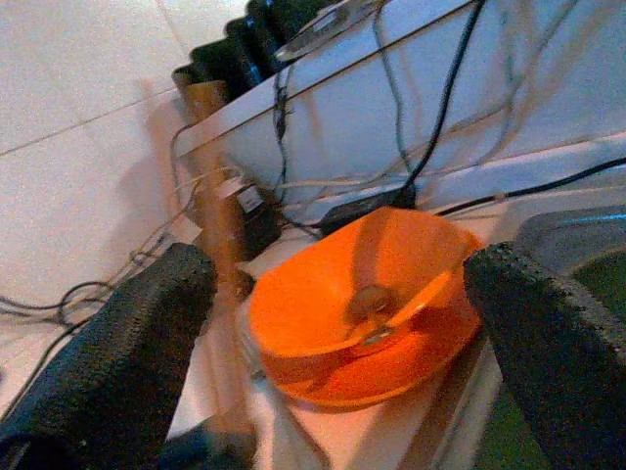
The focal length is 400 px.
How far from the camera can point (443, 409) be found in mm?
247

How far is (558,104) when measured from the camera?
363mm

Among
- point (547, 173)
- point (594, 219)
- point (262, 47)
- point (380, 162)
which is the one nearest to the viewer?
point (594, 219)

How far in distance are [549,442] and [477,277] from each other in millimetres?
36

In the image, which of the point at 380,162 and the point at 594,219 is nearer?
the point at 594,219

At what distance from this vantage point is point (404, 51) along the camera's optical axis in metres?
0.411

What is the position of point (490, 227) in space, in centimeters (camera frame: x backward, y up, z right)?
(-39.9, 1.1, 18.1)

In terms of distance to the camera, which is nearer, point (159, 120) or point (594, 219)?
point (594, 219)

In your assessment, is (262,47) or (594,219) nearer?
(594,219)

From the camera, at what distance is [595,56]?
1.063 feet

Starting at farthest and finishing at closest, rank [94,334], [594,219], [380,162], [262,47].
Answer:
[262,47]
[380,162]
[594,219]
[94,334]

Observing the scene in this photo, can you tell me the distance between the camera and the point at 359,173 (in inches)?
21.87

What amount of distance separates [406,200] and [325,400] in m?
0.277

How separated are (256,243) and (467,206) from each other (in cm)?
35.2

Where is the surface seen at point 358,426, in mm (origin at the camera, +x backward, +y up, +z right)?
(-268, -128, 31)

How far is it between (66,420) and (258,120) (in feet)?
2.047

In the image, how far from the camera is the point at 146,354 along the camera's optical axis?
0.067m

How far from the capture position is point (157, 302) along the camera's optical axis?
0.240ft

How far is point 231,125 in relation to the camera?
2.240 feet

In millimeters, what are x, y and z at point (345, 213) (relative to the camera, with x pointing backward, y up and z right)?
(-543, 33, 45)

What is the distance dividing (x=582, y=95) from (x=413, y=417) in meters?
0.316

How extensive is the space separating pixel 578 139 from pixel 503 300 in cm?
37.6

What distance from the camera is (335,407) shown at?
0.291 m
